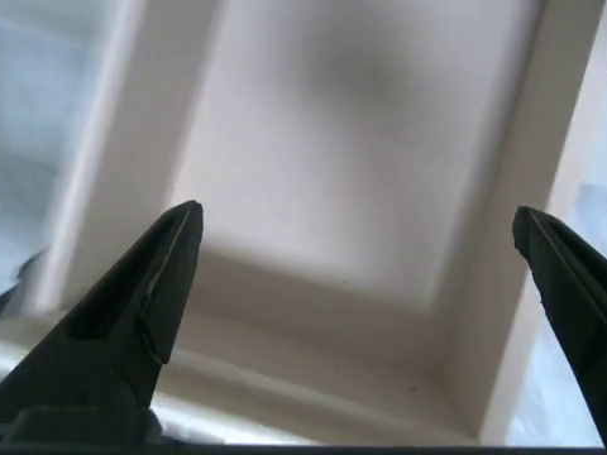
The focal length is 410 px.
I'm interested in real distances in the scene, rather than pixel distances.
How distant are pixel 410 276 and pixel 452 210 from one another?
0.082m

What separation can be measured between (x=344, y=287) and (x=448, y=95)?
22.9 centimetres

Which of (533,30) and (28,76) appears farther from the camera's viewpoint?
(28,76)

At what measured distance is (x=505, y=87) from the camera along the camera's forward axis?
415 mm

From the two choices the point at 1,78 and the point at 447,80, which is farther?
the point at 1,78

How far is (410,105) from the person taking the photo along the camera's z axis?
1.403ft

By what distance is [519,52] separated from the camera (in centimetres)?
41.1

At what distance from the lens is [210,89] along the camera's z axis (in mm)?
446

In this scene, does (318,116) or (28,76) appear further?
(28,76)

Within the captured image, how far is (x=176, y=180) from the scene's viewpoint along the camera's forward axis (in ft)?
1.486

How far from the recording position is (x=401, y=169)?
0.431 meters

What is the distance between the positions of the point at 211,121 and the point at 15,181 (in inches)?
25.06

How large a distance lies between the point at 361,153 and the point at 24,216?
2.474ft

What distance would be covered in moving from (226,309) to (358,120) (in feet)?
0.798

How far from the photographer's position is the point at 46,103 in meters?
0.862

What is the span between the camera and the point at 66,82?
0.857m

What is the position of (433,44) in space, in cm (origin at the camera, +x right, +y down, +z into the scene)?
(13.6, -19.1, 42.1)

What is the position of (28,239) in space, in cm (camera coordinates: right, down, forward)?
(-54.8, 2.4, 86.4)

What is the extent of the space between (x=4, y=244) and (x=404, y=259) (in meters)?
0.834

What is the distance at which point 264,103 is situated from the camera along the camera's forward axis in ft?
1.455

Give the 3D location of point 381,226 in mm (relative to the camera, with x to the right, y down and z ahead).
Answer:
(83, -1, 432)
